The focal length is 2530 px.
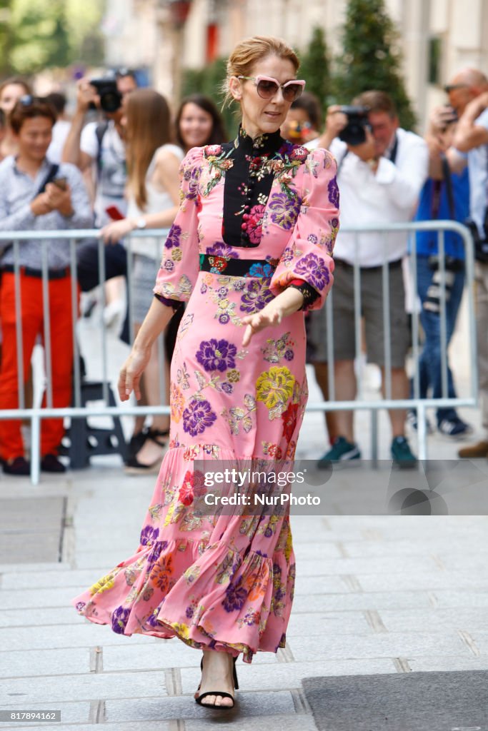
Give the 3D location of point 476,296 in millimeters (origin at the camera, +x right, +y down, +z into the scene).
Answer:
(1390, -413, 15168)

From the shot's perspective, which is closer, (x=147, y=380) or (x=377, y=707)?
(x=377, y=707)

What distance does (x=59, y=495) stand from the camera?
13493mm

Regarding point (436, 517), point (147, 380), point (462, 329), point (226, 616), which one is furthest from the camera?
point (462, 329)

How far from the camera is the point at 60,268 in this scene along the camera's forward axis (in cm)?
1451

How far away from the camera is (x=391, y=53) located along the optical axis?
23183mm

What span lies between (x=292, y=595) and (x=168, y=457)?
0.55 meters

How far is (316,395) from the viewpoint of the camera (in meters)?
19.5

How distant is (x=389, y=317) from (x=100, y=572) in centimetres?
438

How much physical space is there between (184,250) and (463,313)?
1540 centimetres

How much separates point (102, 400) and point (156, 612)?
7435 millimetres

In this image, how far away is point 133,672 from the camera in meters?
8.18

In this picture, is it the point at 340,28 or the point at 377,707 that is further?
the point at 340,28

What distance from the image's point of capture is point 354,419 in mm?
15863

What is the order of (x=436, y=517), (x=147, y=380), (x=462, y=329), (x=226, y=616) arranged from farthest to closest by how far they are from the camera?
(x=462, y=329) > (x=147, y=380) > (x=436, y=517) > (x=226, y=616)

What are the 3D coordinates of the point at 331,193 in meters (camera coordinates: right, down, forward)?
(0.26, -0.51, 7.55)

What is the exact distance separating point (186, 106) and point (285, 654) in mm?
6880

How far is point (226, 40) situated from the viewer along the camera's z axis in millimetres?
67496

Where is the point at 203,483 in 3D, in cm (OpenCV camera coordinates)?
(-12, 34, 735)

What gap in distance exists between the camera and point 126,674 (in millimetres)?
8158

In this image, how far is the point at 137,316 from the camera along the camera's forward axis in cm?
1455

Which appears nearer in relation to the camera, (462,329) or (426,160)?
(426,160)

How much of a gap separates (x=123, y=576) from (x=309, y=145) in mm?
7516
